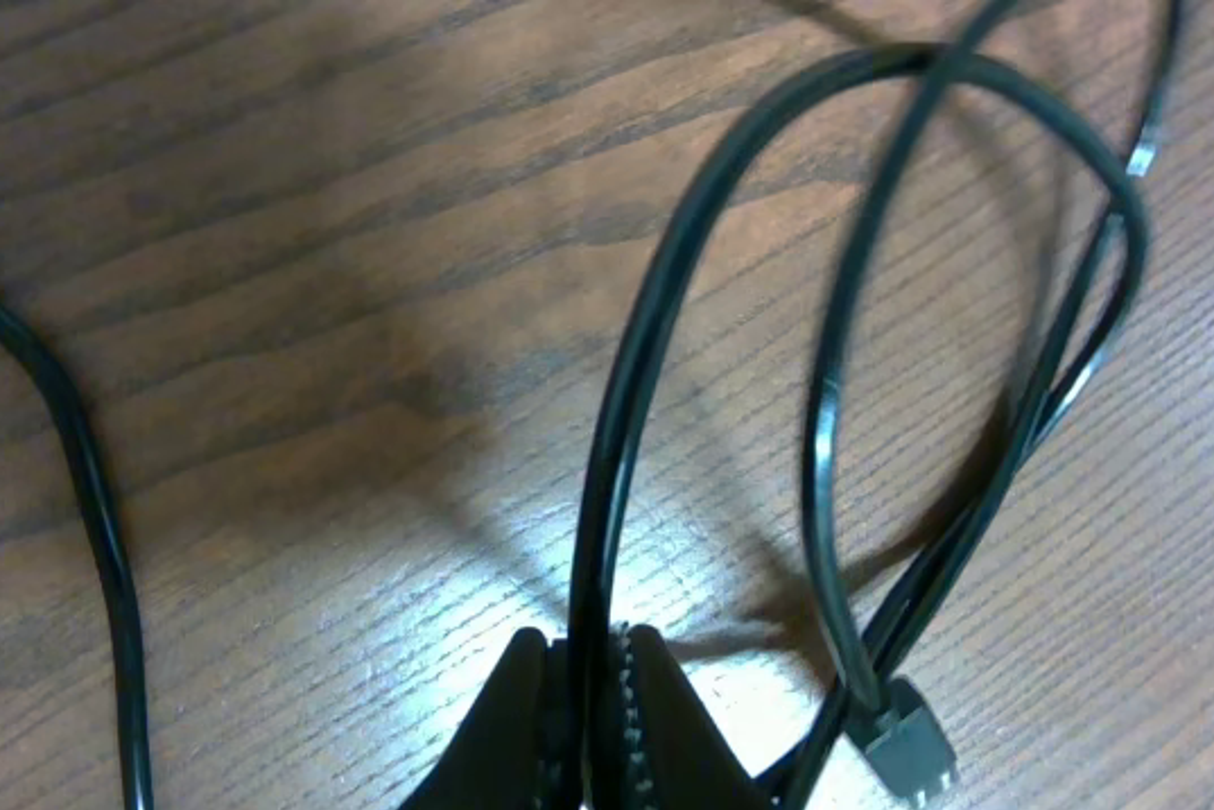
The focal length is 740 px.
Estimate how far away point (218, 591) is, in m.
0.124
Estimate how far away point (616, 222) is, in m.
0.136
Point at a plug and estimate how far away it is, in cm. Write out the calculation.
Pixel: (896, 736)
Edges: (874, 768), (936, 723)
Apparent size = sqrt((936 - 874)^2 + (768 - 723)^2) = 77 px
True size ≈ 1.6 cm
Depth = focal length * true size / apparent size = 740 * 1.6 / 77 = 15.4 cm
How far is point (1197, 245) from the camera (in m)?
0.171
